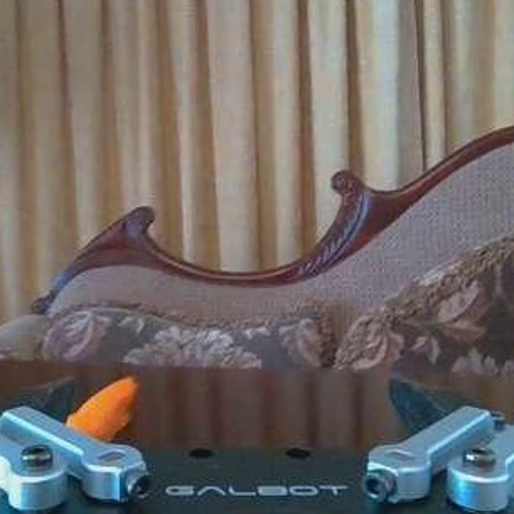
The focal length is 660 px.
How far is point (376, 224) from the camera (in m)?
1.706
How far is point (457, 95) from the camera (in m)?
2.132
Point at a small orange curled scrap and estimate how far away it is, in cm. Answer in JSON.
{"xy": [105, 412], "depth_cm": 44.0}
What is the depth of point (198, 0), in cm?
227.1
